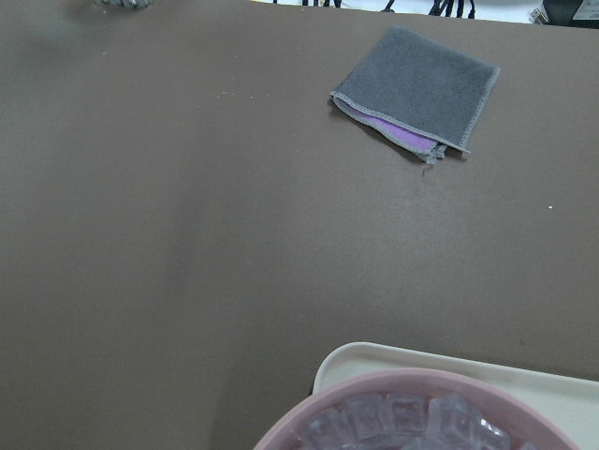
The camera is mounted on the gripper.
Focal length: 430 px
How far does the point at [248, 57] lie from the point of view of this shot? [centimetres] About 45.5 cm from the camera.
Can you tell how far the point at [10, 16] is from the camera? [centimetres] It's 49.1 cm away.
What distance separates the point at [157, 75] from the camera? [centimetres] About 44.7 cm.
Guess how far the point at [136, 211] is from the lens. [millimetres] Depth: 379 mm.
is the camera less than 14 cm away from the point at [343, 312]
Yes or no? no
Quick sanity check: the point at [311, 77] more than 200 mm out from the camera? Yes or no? yes
